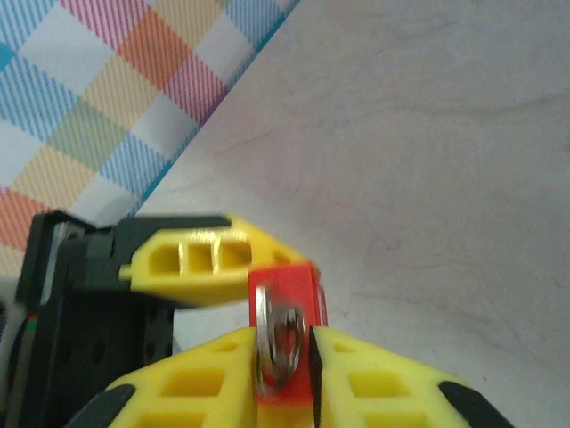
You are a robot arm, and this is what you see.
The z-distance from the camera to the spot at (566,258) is 22.2 cm.
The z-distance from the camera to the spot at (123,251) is 11.7 cm.
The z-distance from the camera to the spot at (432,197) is 29.5 cm.
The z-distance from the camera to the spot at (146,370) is 6.9 cm.
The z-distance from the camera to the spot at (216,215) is 12.6 cm.
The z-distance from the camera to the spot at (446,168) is 30.0 cm.
